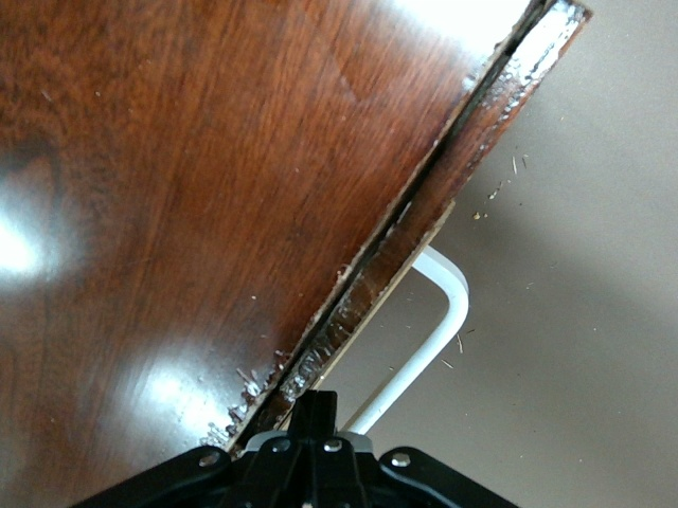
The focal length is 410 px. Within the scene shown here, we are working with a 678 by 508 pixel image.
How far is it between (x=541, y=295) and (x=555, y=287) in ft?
0.04

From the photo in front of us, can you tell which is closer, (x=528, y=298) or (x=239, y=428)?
(x=239, y=428)

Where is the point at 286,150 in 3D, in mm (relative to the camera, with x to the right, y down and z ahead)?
(-14, -27, 102)

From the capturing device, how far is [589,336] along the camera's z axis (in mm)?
295

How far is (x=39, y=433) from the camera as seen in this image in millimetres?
181

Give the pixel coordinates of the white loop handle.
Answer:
(453, 302)

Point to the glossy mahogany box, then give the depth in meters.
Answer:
(191, 212), 0.117 meters

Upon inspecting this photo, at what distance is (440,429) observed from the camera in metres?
0.36

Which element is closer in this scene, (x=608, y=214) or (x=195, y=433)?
(x=195, y=433)

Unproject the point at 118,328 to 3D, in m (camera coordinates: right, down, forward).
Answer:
(-0.078, 0.024, 0.143)

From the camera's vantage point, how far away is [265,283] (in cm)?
11.6

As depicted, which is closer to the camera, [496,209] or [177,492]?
[177,492]

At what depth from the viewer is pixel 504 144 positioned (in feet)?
0.90

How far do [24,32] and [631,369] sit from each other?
376 mm

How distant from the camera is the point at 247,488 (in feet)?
0.30

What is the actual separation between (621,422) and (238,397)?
30.9 centimetres

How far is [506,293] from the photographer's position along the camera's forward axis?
305 mm

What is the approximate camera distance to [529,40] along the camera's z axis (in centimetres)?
8.5

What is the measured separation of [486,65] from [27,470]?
25.4cm
